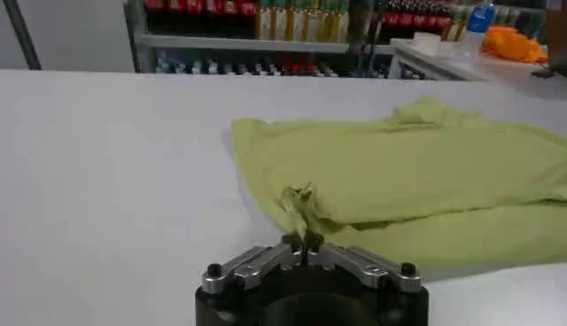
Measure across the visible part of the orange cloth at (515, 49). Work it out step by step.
Real size ≈ 9.9 cm
Edge pixels: (513, 59), (519, 32)
Size in pixels = √((519 − 513)² + (59 − 32)²) = 28 px
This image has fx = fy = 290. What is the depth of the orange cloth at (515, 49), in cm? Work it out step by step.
Depth = focal length × real size ÷ size in pixels = 290 × 9.9 ÷ 28 = 102.5 cm
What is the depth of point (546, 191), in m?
0.328
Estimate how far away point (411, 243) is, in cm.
24.5
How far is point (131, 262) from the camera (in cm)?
22.4
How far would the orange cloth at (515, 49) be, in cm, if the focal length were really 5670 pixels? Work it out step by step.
Depth = focal length × real size ÷ size in pixels = 5670 × 9.9 ÷ 28 = 2004.8 cm
